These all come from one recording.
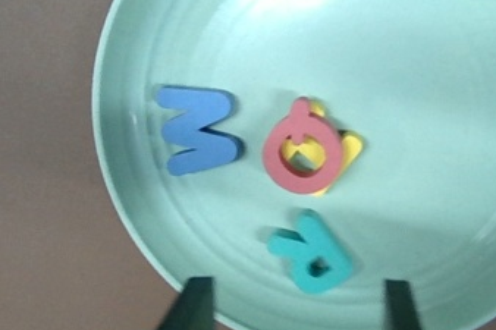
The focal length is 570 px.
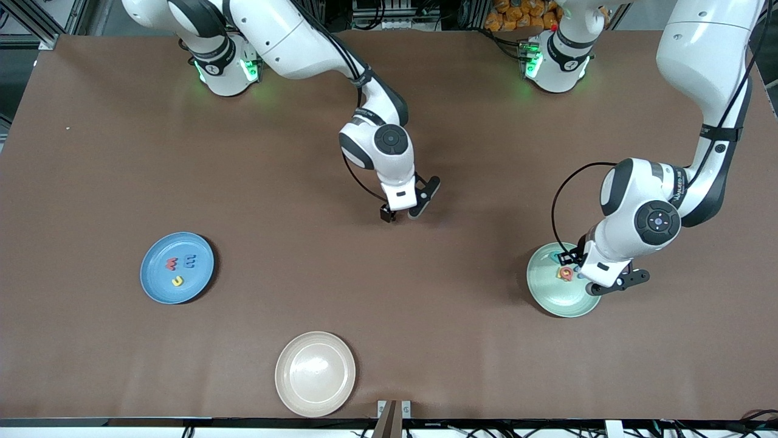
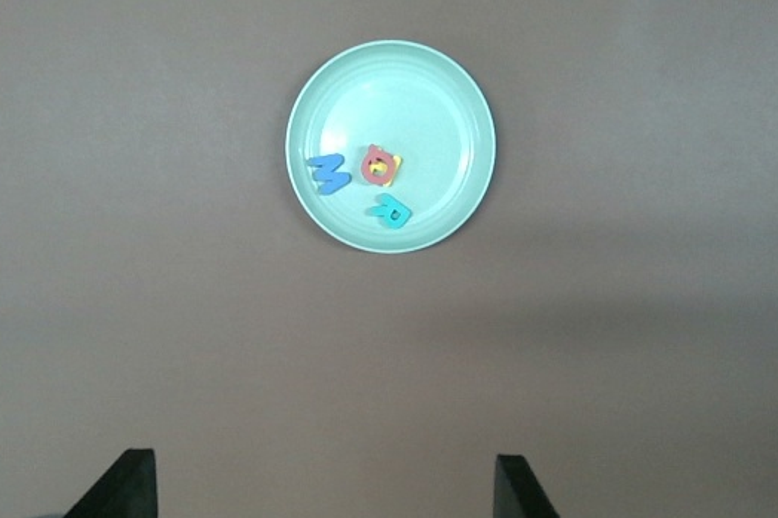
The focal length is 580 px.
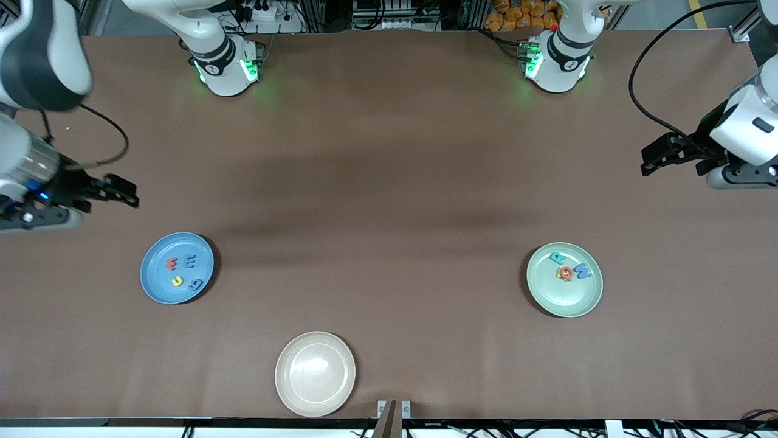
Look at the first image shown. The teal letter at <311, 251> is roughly 2.6 cm across.
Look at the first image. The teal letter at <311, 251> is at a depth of 24.5 cm.
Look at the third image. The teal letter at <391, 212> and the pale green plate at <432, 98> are 11.8 cm apart.
